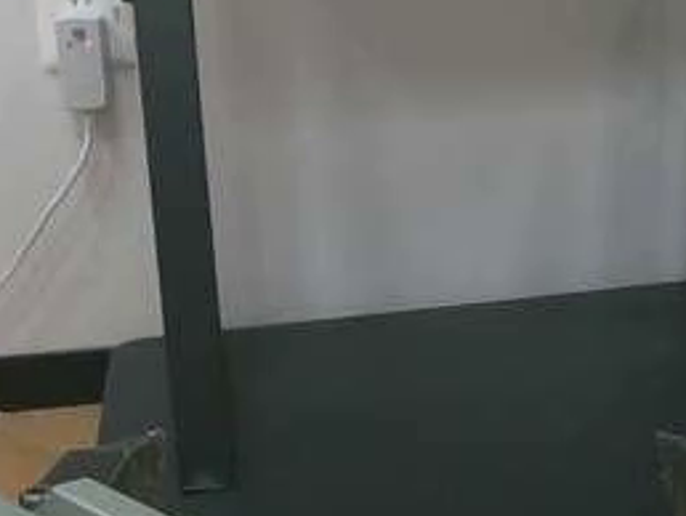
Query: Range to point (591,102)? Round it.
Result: about 106 centimeters
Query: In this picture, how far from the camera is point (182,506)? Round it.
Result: about 74 centimeters
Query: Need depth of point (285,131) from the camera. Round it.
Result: about 104 centimeters
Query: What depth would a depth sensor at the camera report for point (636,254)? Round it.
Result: about 112 centimeters
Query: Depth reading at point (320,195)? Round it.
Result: about 106 centimeters
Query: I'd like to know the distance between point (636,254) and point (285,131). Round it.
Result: about 40 centimeters
